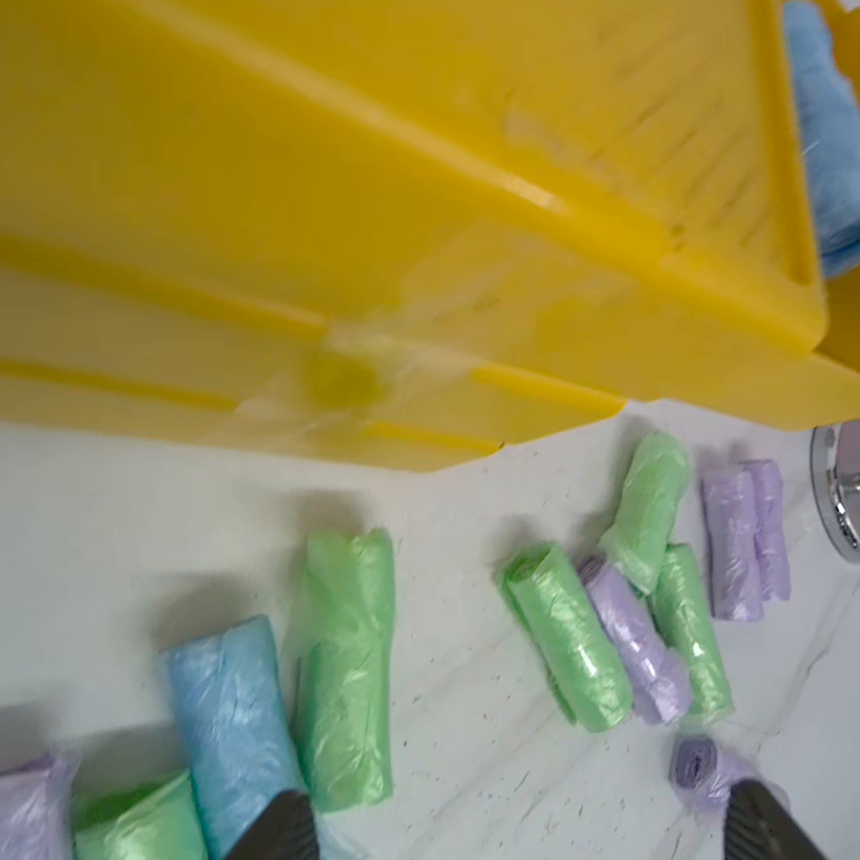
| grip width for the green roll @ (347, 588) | 4 centimeters |
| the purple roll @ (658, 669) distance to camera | 41 centimeters |
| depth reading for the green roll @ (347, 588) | 28 centimeters |
